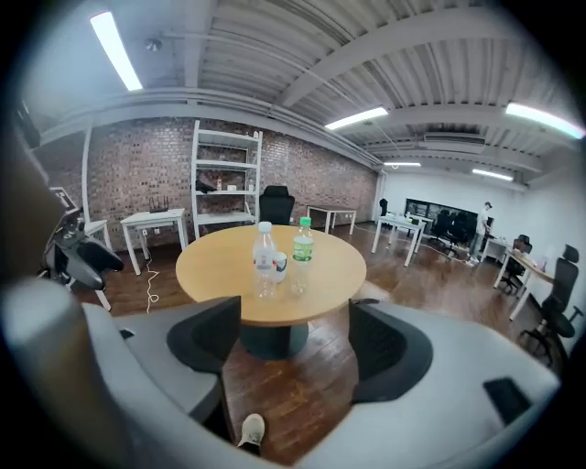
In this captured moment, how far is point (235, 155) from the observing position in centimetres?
233.2

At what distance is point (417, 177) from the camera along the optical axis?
3.911 m

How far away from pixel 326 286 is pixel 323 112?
141.30 inches

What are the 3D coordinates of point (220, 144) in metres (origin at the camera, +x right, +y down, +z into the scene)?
(-1.317, -1.557, 2.056)

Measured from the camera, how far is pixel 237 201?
2.602 meters

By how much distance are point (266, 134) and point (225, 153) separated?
38.29 inches

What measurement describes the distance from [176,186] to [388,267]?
3955 mm

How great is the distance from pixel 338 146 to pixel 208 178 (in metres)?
3.571

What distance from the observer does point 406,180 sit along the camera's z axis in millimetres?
4297

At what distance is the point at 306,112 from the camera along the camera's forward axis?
8.496 ft

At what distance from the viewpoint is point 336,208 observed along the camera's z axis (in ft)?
11.609

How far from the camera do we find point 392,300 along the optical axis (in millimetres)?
1298

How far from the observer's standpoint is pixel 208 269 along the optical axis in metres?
0.495

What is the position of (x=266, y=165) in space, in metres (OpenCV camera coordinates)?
(-0.572, -1.399, 2.733)

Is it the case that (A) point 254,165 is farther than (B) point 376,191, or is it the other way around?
(B) point 376,191

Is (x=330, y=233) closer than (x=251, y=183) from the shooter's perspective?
No

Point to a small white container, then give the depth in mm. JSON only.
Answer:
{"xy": [279, 266], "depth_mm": 441}

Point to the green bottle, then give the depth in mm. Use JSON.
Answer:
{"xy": [302, 249], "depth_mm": 389}
